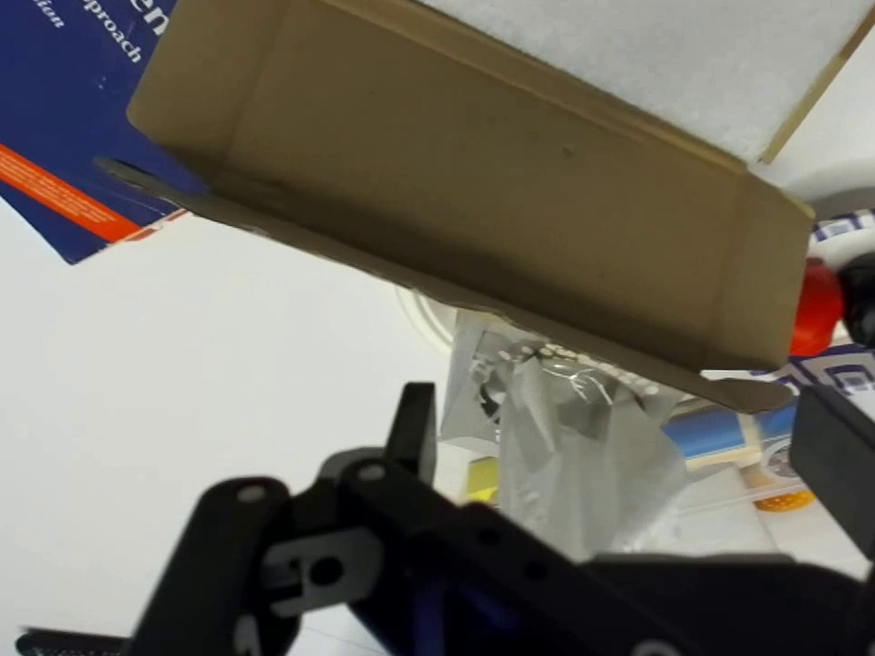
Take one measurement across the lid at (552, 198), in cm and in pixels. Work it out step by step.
True span: about 32.3 cm
Edges: (153, 53), (799, 288)
Span in pixels = sqrt((799 - 153)^2 + (288 - 53)^2) = 687 px
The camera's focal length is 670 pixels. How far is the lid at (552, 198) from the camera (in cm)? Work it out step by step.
Depth = focal length * true span / span in pixels = 670 * 32.3 / 687 = 31.5 cm
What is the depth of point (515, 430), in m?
0.324
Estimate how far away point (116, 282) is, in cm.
46.6
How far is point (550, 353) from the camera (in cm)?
33.1
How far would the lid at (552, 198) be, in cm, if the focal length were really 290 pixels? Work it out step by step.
Depth = focal length * true span / span in pixels = 290 * 32.3 / 687 = 13.6 cm
